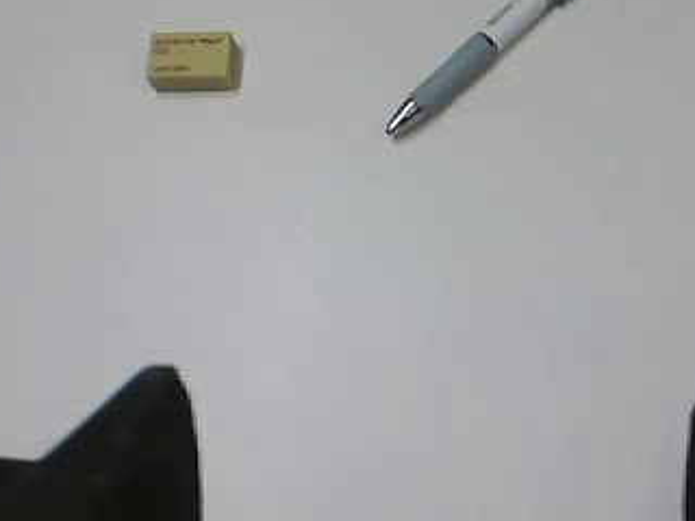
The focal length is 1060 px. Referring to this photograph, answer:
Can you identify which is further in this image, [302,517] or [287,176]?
[287,176]

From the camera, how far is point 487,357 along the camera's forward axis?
1.198 ft

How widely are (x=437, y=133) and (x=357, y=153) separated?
3.1cm

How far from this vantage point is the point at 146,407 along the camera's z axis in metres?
0.11

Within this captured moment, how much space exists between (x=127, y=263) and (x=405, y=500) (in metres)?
0.14

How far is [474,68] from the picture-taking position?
40.0cm

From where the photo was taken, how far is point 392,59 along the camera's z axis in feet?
1.36

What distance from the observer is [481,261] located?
378mm

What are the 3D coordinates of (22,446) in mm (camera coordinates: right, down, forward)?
(-110, 63, 382)

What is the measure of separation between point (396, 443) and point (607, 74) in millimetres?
160

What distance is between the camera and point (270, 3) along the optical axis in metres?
0.43

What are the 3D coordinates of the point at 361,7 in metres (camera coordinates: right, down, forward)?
(0.006, -0.102, 0.426)

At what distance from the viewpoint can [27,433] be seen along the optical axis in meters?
0.38

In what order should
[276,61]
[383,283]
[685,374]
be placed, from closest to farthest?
1. [685,374]
2. [383,283]
3. [276,61]

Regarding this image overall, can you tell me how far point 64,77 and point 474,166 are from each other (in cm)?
16.9

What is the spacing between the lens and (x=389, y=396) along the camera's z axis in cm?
36.6

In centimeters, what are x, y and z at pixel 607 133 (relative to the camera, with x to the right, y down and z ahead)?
(9.6, -4.7, 38.8)

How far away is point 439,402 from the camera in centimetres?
36.2

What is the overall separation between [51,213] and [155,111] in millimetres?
55

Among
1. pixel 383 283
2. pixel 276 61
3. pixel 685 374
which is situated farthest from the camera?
pixel 276 61

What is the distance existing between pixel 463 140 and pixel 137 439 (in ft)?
1.01

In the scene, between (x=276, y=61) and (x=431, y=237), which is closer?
(x=431, y=237)
